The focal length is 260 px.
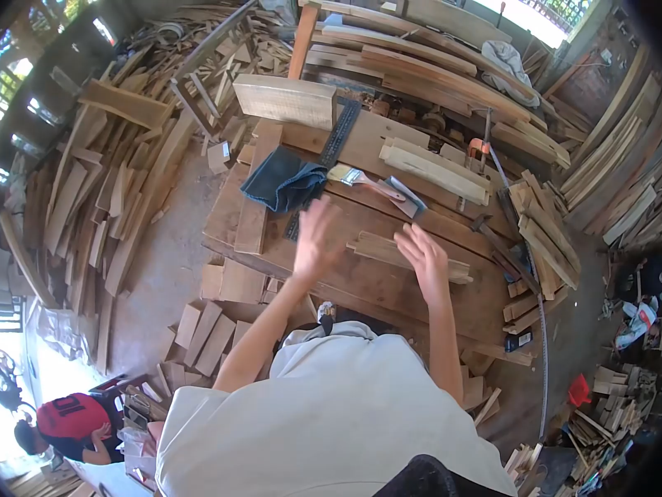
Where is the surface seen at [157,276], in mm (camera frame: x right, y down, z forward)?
(-1165, 190, 1423)

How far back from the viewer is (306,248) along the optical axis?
1.606 feet

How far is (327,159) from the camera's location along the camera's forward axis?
2.004 feet

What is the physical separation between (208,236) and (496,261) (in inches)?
29.51

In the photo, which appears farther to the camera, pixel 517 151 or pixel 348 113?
pixel 517 151

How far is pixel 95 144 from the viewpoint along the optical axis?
1245 mm

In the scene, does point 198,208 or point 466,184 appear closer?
point 466,184

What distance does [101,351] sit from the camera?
4.142ft

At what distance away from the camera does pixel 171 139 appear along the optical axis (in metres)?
1.513

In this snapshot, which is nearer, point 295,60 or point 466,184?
point 466,184

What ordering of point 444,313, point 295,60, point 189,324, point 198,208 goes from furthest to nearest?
1. point 198,208
2. point 189,324
3. point 295,60
4. point 444,313

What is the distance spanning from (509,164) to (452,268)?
59.1cm

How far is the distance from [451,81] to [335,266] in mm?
743

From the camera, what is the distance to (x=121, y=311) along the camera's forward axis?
4.469 ft

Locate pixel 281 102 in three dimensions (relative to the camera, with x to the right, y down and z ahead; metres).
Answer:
(-0.119, -0.367, 0.553)

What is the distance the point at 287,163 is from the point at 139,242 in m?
1.490

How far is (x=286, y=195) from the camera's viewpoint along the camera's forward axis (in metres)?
0.552

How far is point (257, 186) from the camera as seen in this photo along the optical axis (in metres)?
0.553

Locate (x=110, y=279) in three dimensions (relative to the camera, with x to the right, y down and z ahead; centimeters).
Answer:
(-159.6, 23.3, 132.4)

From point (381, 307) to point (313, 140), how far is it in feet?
1.480

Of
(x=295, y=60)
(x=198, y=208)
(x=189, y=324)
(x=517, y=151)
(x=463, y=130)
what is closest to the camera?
(x=295, y=60)

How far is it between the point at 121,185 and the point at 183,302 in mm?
979

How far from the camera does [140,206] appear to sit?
4.611 feet
